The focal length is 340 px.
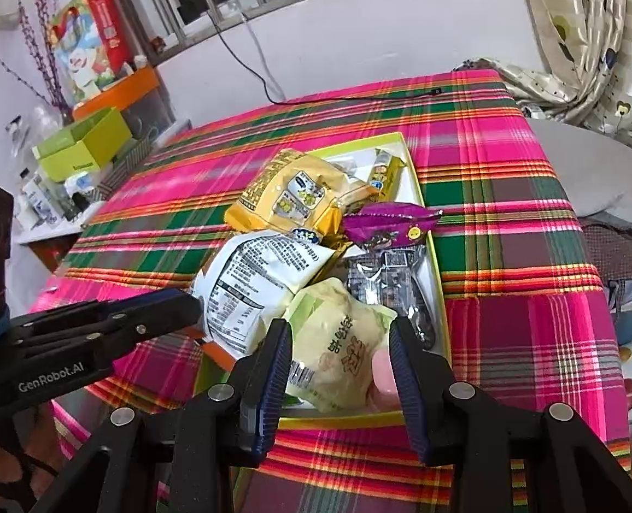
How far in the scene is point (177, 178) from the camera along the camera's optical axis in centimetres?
54.3

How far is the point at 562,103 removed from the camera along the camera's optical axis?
513 mm

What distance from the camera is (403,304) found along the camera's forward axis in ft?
0.651

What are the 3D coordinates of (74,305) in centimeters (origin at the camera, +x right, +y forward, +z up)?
(-16.3, 18.2, -3.5)

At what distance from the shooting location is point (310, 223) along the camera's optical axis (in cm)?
24.8

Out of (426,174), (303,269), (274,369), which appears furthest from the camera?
(426,174)

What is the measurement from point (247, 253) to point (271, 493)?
0.147 m

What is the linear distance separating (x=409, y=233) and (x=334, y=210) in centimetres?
5.9

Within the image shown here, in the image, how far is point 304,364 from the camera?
0.577ft

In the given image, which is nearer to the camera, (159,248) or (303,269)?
(303,269)

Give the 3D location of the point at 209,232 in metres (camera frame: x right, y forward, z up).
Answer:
(-0.126, 0.380, 0.027)

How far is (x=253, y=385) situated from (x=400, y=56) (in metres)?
0.782

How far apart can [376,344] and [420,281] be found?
0.167ft

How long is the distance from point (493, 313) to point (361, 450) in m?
0.119

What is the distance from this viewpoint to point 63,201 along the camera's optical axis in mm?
723

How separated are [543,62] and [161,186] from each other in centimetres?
85.1

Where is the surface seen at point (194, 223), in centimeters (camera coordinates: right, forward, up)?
(-15.5, 40.9, 4.0)

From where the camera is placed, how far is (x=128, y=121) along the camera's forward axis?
77.5 cm

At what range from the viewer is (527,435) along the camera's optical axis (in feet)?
0.200

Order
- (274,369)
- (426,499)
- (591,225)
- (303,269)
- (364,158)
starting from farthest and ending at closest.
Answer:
(591,225)
(364,158)
(303,269)
(426,499)
(274,369)

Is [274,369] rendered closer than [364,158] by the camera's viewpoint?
Yes

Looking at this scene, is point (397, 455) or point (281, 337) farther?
point (397, 455)

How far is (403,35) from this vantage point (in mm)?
617
